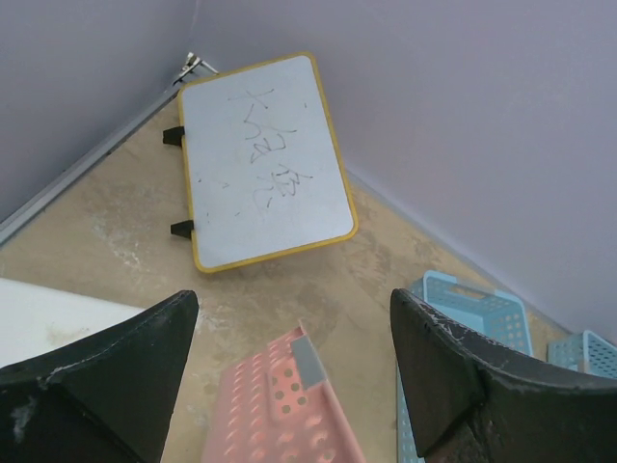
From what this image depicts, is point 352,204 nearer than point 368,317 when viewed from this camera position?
Yes

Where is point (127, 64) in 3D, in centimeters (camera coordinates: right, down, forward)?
(-24.3, -22.3, 48.5)

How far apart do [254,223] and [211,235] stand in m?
0.057

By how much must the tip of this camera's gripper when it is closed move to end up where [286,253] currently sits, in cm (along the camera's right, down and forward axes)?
(-2.4, -0.2, 31.3)

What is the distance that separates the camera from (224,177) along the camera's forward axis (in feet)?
1.659

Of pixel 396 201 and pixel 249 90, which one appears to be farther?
pixel 396 201

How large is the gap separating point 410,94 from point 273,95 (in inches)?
7.83

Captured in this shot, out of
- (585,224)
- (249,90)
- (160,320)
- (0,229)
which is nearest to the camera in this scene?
(160,320)

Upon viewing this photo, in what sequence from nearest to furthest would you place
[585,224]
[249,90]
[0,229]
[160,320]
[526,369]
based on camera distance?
[526,369] < [160,320] < [0,229] < [249,90] < [585,224]

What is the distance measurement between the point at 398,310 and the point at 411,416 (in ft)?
0.111

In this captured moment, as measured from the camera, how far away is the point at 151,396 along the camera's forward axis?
0.105 m

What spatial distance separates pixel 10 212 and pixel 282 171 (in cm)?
32.7

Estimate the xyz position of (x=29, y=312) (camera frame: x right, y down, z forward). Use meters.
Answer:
(-0.251, 0.068, 0.327)

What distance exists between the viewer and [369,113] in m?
0.594

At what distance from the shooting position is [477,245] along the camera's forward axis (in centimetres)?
70.7

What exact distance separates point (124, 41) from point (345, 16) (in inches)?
11.17

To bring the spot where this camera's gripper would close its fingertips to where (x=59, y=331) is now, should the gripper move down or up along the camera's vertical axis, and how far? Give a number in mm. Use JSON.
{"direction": "down", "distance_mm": 62}

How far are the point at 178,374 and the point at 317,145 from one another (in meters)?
0.411

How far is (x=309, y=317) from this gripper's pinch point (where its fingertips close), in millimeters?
399

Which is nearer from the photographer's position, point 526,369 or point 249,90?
point 526,369

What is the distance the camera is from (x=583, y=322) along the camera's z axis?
74.5cm

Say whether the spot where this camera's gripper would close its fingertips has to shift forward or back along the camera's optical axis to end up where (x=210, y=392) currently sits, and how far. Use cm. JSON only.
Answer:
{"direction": "forward", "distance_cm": 29.4}

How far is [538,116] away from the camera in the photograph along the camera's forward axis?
19.53 inches

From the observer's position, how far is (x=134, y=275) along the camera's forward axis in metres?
0.457

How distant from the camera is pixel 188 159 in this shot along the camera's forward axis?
522 mm

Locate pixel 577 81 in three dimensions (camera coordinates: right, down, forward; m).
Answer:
(0.321, -0.186, 0.449)

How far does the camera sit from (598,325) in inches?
28.98
